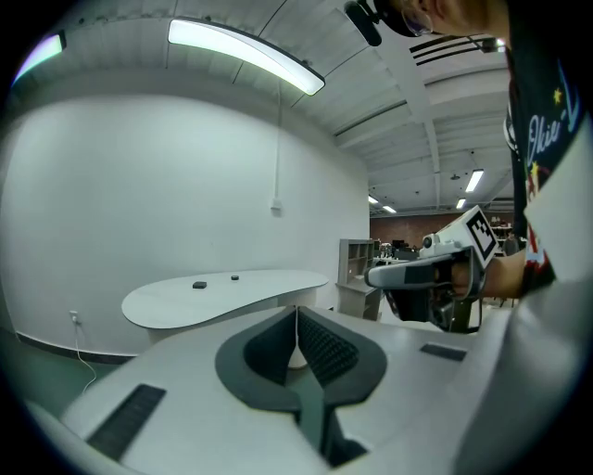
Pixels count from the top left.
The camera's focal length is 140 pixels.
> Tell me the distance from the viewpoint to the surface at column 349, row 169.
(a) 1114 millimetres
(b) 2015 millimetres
b
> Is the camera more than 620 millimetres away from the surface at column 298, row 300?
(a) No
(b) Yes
b
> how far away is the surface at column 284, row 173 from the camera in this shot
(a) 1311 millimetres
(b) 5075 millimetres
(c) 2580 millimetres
a
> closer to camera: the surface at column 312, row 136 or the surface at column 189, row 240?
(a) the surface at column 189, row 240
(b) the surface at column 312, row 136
a
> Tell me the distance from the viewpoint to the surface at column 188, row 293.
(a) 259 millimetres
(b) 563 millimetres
b
